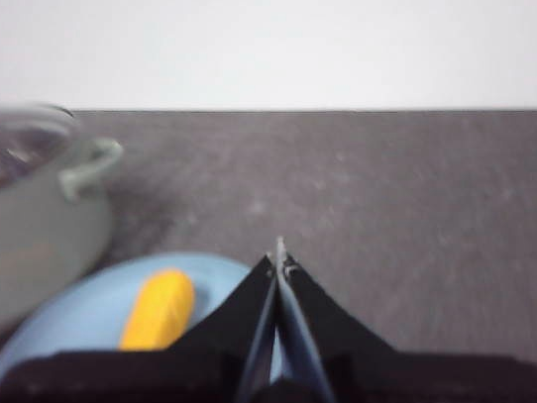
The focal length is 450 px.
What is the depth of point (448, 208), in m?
0.480
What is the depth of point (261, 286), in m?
0.106
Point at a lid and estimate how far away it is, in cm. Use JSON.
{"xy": [0, 143], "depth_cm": 46.1}
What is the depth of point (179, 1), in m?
0.755
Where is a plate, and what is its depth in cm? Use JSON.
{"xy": [84, 319], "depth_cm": 36.2}
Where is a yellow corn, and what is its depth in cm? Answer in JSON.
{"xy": [163, 304], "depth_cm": 33.0}
